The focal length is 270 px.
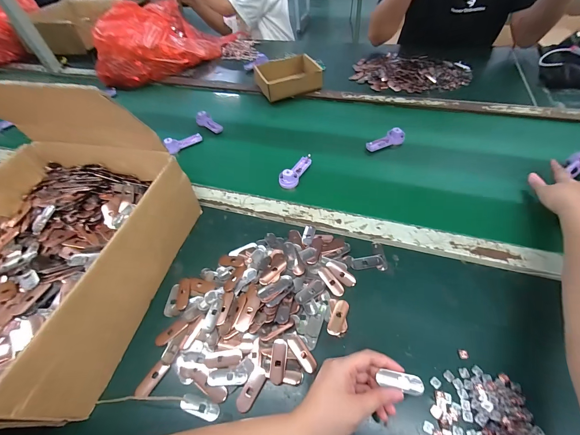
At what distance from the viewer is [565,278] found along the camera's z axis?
32.9 centimetres

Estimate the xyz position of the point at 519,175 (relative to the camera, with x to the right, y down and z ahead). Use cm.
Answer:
(43.9, -7.9, 51.1)

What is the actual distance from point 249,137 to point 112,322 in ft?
1.661

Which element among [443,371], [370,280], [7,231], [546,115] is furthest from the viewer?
[546,115]

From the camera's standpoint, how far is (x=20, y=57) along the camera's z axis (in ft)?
3.560

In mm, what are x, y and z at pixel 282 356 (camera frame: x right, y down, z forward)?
(-10, 180, 355)

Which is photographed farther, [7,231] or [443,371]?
[7,231]

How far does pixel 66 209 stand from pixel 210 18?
3.892ft

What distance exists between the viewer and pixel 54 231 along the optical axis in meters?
0.435

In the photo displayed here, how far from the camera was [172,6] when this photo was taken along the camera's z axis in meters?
1.036

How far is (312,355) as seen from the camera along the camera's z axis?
35.9 centimetres

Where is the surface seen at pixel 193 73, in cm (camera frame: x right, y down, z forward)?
(-32.3, -48.4, 94.4)

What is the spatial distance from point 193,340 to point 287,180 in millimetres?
324

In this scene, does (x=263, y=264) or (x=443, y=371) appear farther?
(x=263, y=264)

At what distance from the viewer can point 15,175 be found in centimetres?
46.8

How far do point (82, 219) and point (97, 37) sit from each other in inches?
27.83

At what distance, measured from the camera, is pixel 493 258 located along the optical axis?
415 millimetres

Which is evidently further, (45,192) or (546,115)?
(546,115)

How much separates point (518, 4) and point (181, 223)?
3.820ft

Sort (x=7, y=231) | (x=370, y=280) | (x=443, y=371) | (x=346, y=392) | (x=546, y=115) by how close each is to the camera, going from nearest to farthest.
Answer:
1. (x=346, y=392)
2. (x=443, y=371)
3. (x=370, y=280)
4. (x=7, y=231)
5. (x=546, y=115)

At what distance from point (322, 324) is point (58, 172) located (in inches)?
20.55

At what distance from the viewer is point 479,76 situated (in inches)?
36.66

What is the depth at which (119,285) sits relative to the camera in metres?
0.348
